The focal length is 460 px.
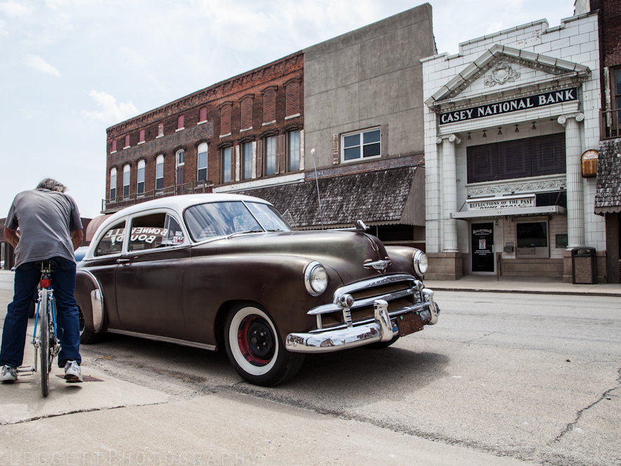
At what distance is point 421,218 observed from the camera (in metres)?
18.6

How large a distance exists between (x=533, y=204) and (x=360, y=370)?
14358 mm

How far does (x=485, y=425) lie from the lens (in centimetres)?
303

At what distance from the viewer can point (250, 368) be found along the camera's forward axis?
4012 millimetres

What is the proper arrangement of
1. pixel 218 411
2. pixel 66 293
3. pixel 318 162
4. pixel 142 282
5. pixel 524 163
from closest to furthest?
1. pixel 218 411
2. pixel 66 293
3. pixel 142 282
4. pixel 524 163
5. pixel 318 162

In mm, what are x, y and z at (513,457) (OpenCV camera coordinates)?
(1129, 1245, 2566)

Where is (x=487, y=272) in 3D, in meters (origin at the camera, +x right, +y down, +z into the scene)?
(7.01, 1.57, 18.26)

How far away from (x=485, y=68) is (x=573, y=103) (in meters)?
3.41

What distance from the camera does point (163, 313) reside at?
15.3 feet

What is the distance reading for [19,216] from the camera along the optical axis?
3.88m

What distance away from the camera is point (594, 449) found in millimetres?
2628

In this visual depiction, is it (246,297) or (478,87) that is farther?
(478,87)

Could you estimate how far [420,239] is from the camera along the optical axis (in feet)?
62.4

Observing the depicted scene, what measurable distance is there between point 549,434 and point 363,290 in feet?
5.44

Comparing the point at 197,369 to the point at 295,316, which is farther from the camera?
the point at 197,369

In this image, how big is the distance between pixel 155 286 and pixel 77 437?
2.09 m

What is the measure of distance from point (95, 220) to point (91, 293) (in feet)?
67.7

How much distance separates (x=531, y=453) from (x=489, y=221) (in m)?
16.8

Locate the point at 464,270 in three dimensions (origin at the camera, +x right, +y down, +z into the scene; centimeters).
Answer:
(621, 149, 1859)

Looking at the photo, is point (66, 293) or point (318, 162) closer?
point (66, 293)

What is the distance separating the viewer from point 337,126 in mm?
21483

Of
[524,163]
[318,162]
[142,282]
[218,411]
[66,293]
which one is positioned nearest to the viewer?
[218,411]

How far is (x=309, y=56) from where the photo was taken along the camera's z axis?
22546 millimetres
